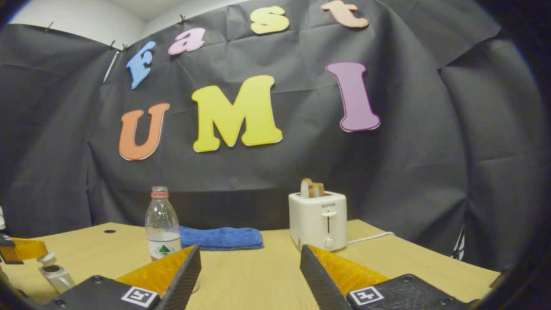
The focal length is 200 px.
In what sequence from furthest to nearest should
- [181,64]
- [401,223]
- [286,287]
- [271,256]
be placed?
[181,64] > [401,223] > [271,256] > [286,287]

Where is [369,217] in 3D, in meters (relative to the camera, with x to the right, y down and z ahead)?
(0.356, 0.244, 0.666)

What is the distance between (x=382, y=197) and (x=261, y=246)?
1.549 ft

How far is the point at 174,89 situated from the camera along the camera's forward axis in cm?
86.1

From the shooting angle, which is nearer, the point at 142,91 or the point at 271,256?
the point at 271,256

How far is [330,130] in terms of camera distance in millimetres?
718

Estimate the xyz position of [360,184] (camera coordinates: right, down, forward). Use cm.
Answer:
(30.9, 11.0, 68.7)

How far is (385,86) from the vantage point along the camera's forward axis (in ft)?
2.284

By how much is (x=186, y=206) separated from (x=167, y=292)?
0.772 metres

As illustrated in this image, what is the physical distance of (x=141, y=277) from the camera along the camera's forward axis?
0.232ft

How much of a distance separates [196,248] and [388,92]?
843mm

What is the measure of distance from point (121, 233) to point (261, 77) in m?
0.928

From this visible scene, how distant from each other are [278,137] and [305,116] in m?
0.133

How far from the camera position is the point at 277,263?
41.6 cm

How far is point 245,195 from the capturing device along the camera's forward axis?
28.71 inches

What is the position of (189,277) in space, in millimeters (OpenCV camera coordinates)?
(-51, 84, 95)

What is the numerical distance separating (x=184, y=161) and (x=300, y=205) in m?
0.537

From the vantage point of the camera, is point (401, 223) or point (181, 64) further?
point (181, 64)

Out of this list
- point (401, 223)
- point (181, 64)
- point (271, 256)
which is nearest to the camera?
point (271, 256)

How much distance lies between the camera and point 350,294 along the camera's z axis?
0.065 metres

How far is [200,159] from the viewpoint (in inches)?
30.38

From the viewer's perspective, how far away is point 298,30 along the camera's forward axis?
801 mm
